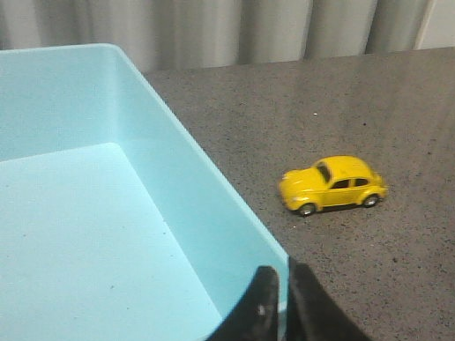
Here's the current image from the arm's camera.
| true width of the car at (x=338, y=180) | 47 mm |
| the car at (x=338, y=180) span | 100 mm |
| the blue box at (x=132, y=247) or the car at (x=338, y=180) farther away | The car |
